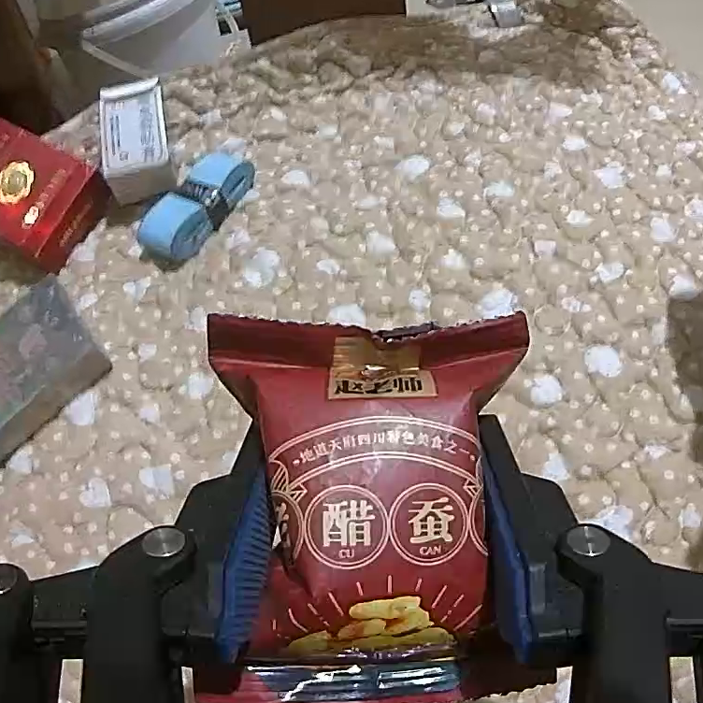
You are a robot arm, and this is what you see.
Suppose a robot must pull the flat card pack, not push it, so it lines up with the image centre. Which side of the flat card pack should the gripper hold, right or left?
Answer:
Right
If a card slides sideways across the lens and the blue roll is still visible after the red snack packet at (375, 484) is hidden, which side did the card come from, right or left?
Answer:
Right
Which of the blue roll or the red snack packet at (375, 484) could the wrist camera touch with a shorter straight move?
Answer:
The red snack packet
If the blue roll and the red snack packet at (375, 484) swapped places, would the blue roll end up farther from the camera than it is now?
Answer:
No
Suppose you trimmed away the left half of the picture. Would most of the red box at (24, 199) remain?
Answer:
No
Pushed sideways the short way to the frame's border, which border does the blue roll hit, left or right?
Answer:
Left
